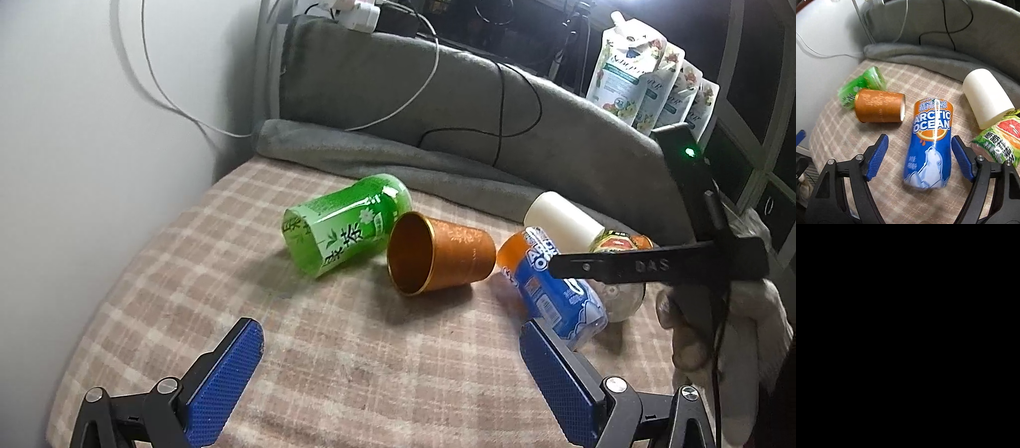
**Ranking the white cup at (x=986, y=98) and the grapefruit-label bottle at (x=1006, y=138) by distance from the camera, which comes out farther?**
white cup

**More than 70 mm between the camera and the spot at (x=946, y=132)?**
yes

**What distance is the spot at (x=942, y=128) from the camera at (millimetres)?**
125

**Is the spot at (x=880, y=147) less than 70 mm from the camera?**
no

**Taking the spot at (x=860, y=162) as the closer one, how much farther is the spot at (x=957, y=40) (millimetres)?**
104

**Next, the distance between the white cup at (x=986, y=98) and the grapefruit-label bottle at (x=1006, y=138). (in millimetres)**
70

